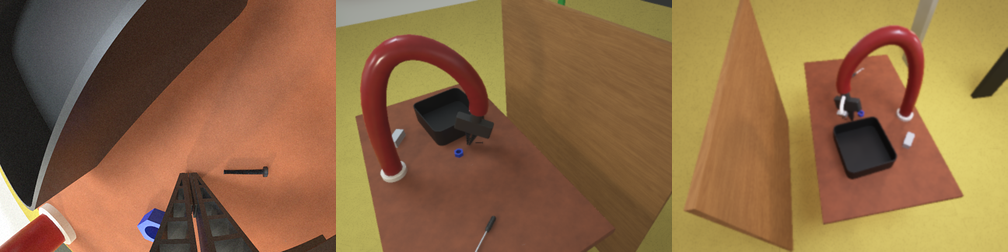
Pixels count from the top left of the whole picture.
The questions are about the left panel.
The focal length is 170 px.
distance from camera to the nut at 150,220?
It's roughly 0.132 meters from the lens.
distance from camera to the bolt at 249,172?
It's roughly 0.106 meters from the lens.
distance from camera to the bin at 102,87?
It's roughly 0.048 meters from the lens.
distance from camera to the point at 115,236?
It's roughly 0.189 meters from the lens.
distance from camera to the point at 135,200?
It's roughly 0.154 meters from the lens.
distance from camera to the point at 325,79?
It's roughly 0.076 meters from the lens.
